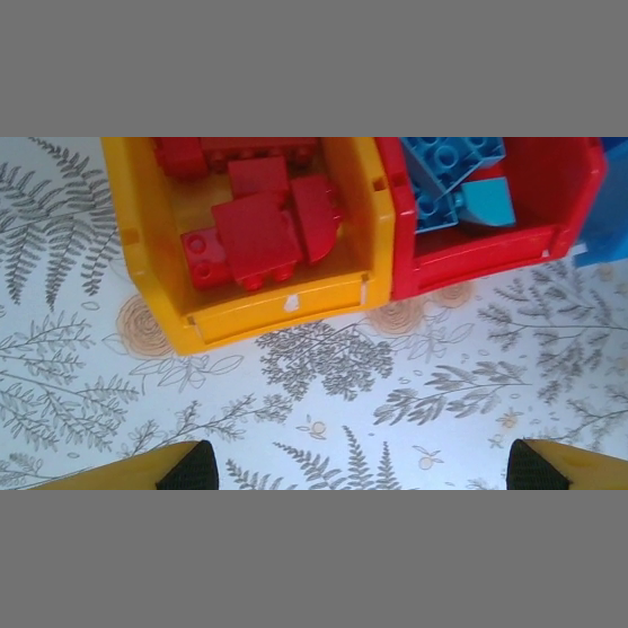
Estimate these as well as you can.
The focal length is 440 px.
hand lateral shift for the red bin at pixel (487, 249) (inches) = right: 3
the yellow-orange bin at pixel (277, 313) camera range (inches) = 9
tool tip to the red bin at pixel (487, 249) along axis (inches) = 7
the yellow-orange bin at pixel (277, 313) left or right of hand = left
